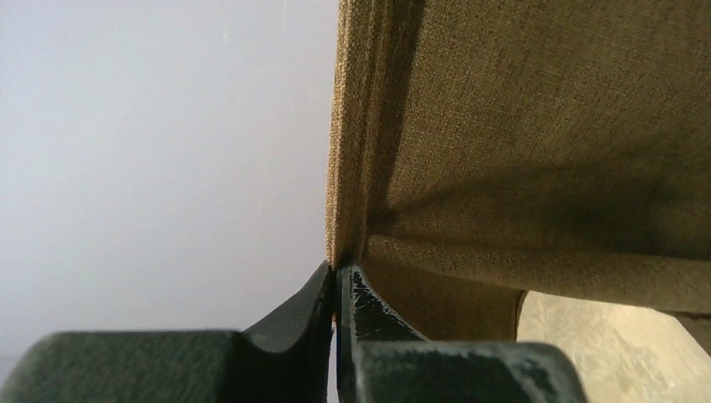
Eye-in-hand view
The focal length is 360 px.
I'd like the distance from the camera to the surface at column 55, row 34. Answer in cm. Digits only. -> 37.9
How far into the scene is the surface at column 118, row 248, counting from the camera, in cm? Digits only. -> 51.5
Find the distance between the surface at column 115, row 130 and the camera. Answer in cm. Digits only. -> 43.9
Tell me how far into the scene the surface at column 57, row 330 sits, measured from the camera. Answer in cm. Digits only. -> 55.6
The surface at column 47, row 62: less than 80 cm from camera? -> yep
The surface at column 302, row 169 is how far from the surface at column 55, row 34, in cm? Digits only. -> 31.3
